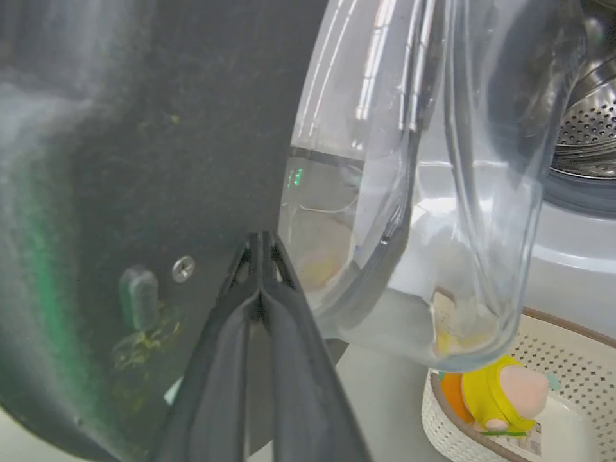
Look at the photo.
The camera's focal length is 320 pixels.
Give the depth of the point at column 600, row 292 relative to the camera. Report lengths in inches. 19.6 in from the camera.
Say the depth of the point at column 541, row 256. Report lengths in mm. 504 mm, roughly.
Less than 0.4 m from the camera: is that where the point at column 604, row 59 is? no
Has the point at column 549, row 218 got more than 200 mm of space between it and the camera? yes
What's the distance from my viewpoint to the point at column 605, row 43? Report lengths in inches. 23.8 in from the camera.
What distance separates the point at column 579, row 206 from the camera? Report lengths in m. Close to 0.460 m.
